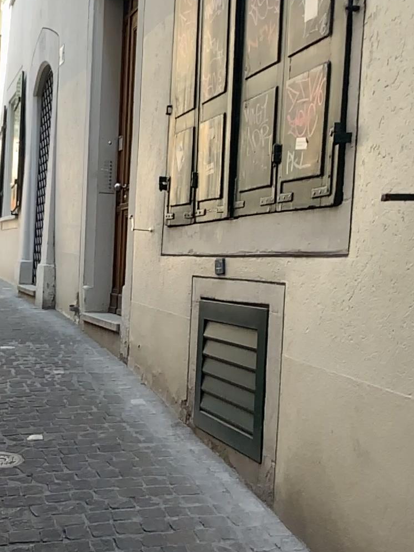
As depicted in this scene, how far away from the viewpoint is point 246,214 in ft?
12.7

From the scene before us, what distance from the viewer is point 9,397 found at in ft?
15.5

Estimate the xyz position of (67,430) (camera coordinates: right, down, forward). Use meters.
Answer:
(-0.67, 0.74, 4.24)

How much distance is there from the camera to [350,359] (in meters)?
2.88

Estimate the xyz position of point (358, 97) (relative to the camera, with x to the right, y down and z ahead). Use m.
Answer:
(0.48, -0.57, 2.90)

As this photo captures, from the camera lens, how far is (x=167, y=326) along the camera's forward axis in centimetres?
490

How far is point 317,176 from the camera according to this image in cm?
317

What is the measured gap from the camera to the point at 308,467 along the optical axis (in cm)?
316

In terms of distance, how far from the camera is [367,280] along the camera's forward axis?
9.14ft

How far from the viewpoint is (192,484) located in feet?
12.0

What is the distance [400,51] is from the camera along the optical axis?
8.61 ft

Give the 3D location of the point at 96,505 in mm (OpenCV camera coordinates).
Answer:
(-423, 879, 3391)
